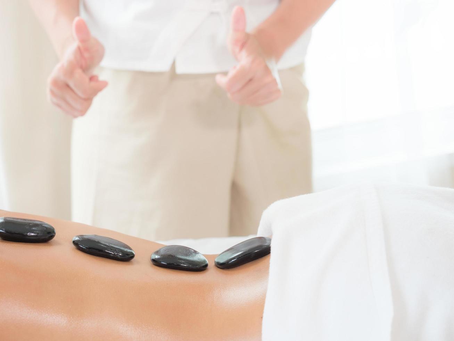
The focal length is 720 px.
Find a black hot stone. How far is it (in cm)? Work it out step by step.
Position in the image: (103, 247)
Endpoints: (72, 239), (134, 255)
Apparent size = √((134 − 72)² + (255 − 239)²) = 64 px
Real size ≈ 6.4 cm
Distance = focal length × real size ÷ apparent size = 720 × 6.4 ÷ 64 = 72.0 cm
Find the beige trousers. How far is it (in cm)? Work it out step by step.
Position in the image: (186, 156)
Endpoints: (73, 165), (309, 145)
Apparent size = √((309 − 73)² + (165 − 145)²) = 237 px
Real size ≈ 39.6 cm
Distance = focal length × real size ÷ apparent size = 720 × 39.6 ÷ 237 = 120.3 cm
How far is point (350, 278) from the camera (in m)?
0.645
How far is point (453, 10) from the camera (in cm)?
148.8
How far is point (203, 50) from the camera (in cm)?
113.7
